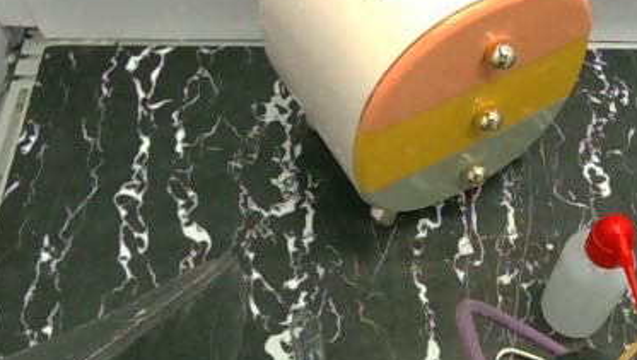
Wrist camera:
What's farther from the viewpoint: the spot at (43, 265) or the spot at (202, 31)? spot at (202, 31)
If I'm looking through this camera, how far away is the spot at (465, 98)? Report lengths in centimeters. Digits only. 55.6
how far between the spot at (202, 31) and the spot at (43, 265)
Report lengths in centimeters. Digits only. 29.2
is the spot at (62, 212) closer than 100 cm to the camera yes
